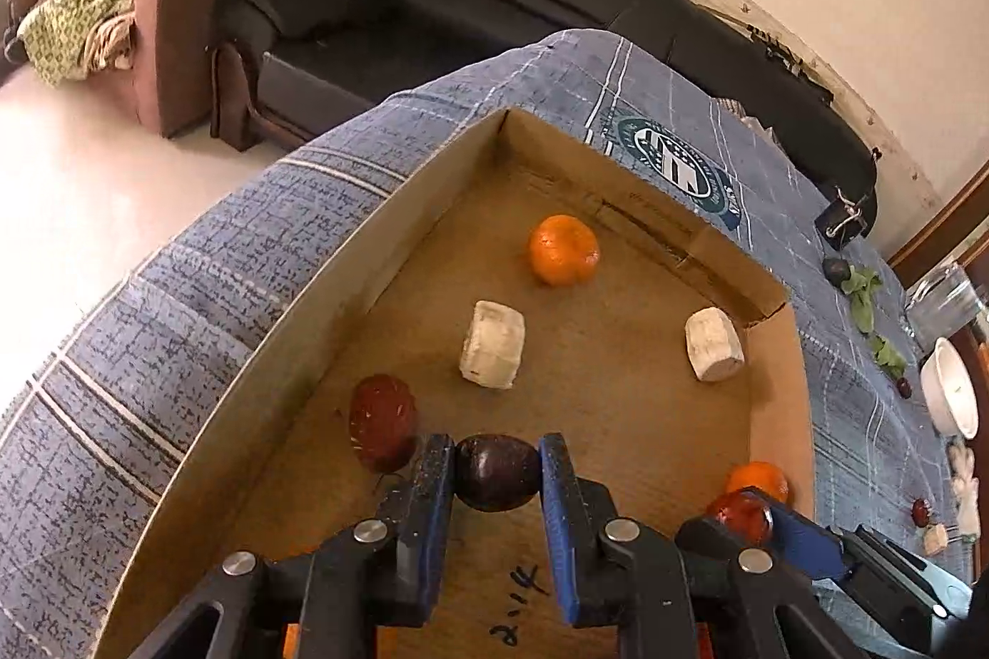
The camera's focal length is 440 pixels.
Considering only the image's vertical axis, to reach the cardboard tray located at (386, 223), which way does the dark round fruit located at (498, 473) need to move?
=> up
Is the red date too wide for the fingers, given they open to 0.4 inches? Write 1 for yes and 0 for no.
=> 1
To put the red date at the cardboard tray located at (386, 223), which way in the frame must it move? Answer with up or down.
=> up
